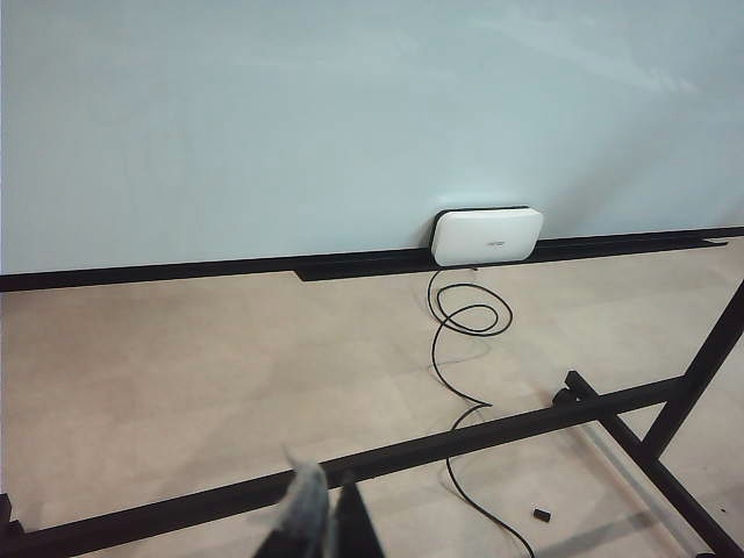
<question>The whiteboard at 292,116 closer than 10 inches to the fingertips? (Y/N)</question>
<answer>N</answer>
